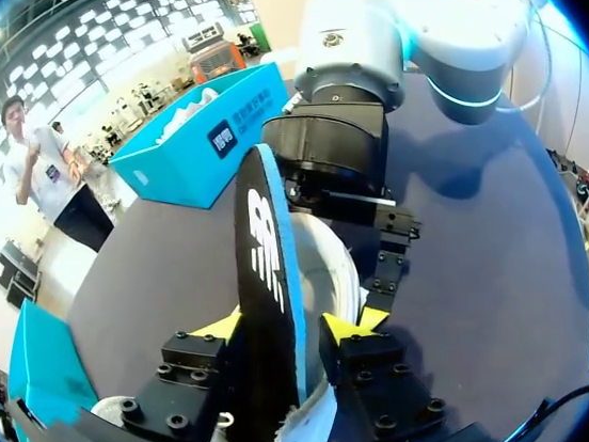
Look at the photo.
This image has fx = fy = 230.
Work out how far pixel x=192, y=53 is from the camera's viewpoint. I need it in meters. Depth: 2.367 m.
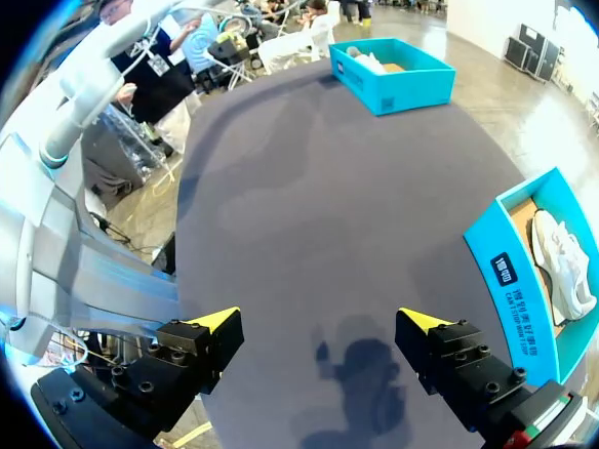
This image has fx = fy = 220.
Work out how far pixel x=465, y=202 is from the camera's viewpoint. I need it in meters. Depth: 0.373 m.
